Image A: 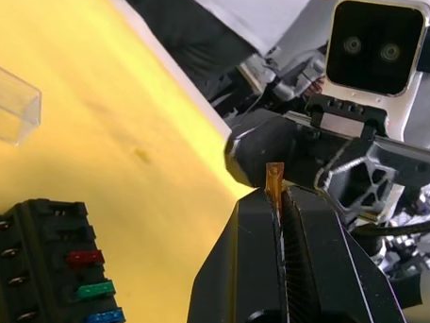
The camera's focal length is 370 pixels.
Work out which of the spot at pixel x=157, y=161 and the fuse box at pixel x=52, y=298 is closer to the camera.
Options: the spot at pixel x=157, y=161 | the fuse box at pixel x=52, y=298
the fuse box at pixel x=52, y=298

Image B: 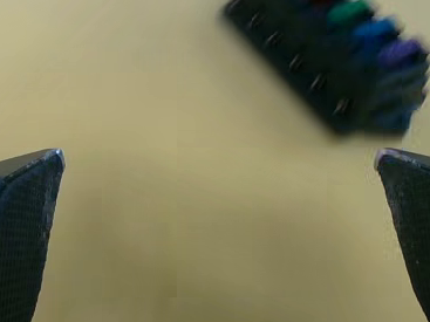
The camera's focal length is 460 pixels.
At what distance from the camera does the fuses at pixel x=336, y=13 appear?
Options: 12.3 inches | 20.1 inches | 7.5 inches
7.5 inches

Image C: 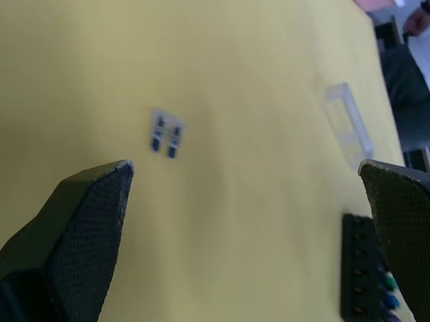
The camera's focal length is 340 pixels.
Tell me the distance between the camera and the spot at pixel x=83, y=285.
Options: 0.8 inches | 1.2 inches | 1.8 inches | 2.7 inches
2.7 inches

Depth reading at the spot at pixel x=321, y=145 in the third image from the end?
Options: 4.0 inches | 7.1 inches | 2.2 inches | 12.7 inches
7.1 inches

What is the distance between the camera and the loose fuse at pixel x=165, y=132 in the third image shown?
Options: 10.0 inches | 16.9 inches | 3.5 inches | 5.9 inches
5.9 inches

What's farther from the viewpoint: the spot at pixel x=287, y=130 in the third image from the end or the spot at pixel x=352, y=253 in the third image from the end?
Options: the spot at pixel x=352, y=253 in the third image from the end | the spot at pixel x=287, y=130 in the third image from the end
the spot at pixel x=287, y=130 in the third image from the end

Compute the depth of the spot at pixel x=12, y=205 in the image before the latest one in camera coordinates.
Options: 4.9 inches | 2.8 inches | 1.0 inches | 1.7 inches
2.8 inches

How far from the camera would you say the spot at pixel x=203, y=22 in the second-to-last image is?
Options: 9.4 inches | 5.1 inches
9.4 inches

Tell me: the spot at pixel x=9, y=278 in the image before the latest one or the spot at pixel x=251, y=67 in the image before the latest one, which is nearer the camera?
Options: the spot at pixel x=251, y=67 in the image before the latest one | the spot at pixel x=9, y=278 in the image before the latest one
the spot at pixel x=9, y=278 in the image before the latest one

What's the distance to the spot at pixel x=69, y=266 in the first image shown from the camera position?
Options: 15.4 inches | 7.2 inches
7.2 inches

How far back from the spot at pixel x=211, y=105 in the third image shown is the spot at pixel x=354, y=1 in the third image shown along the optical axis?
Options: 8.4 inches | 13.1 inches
13.1 inches

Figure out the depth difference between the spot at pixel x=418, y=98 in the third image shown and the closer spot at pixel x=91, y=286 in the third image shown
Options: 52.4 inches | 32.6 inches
32.6 inches

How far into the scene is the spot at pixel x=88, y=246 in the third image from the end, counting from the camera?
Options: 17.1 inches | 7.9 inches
7.9 inches

